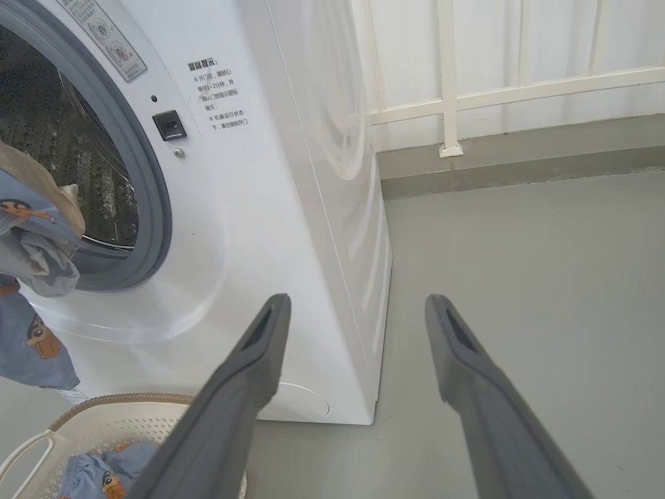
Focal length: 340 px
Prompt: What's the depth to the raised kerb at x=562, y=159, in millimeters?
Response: 841 mm

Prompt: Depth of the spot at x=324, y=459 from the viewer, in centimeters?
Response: 47.6 cm

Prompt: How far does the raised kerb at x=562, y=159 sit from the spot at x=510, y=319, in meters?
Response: 0.529 m

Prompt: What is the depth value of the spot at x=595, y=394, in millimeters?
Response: 441 mm

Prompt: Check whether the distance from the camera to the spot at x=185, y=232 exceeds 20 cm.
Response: Yes

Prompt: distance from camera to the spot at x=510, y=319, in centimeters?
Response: 57.4 cm

